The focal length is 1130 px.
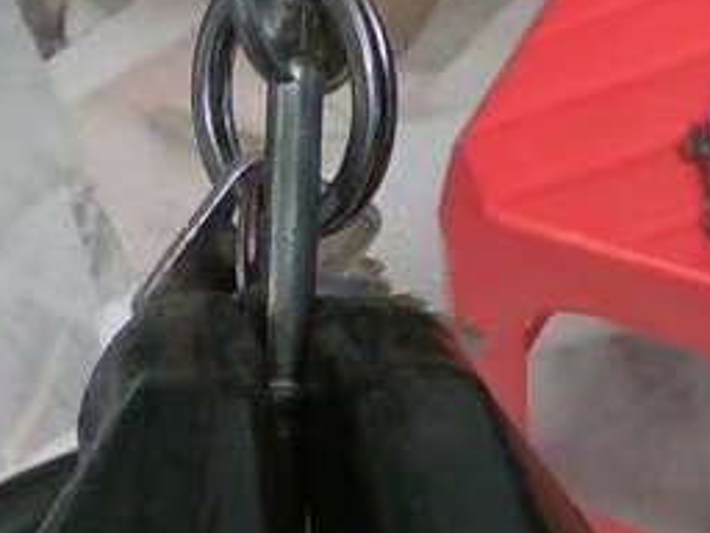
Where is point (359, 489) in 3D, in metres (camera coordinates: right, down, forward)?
(0.000, 0.014, 0.068)

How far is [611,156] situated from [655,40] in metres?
0.081

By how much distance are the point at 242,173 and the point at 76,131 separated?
1.303m

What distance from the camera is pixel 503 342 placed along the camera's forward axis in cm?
66.5

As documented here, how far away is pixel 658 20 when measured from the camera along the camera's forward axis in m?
0.629

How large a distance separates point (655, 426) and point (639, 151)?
0.441m

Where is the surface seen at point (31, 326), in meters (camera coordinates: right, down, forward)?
(-0.353, 0.066, 1.190)

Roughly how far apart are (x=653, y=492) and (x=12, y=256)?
2.410 feet

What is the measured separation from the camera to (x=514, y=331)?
0.648m

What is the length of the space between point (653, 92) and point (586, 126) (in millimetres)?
38

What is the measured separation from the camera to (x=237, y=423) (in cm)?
6.7

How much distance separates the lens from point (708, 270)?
52.8cm

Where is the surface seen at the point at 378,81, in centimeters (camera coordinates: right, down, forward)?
(0.2, -1.5, 9.3)

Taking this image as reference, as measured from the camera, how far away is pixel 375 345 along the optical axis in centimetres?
7.9

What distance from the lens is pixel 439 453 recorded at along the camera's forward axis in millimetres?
67

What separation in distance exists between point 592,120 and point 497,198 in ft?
0.217

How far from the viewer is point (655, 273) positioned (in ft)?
1.783

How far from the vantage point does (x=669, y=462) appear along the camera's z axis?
3.108 feet
